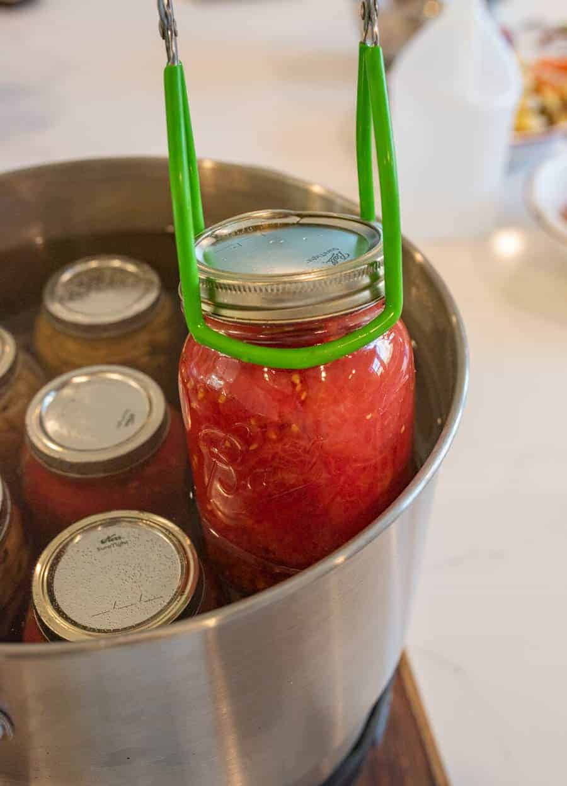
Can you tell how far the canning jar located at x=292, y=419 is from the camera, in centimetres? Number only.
46.5
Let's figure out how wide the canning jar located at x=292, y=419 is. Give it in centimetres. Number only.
9.4
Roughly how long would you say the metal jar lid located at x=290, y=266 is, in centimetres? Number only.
7.0
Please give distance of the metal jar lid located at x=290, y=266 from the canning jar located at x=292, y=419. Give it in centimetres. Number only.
6.2
